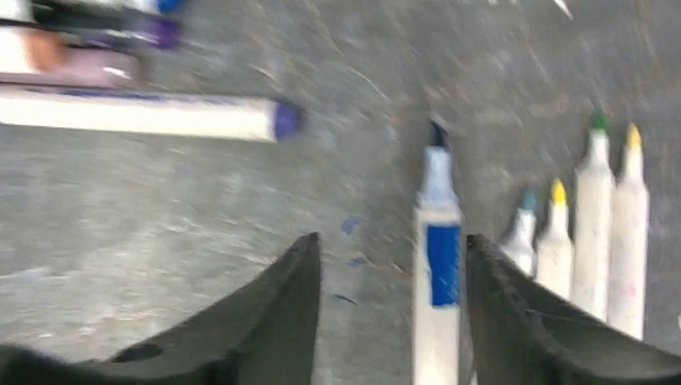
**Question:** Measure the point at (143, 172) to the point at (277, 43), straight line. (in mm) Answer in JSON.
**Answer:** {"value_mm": 61}

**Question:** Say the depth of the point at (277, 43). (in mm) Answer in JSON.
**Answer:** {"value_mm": 187}

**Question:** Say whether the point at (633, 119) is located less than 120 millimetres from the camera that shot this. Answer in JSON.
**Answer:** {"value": false}

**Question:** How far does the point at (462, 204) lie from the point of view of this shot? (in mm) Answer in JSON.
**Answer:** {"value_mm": 192}

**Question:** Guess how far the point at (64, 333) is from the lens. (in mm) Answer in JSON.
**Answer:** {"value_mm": 199}

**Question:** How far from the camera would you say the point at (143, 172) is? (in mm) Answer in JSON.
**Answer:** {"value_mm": 192}

